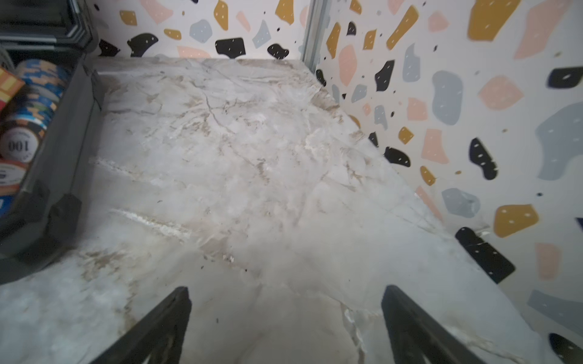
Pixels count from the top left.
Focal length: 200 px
- left-right and up-down from the tool axis to the poker set case near 47,29 (mm; use signs: + is left and up): +249, +124
- gripper approach offset of the poker set case near 47,29 (mm): 188
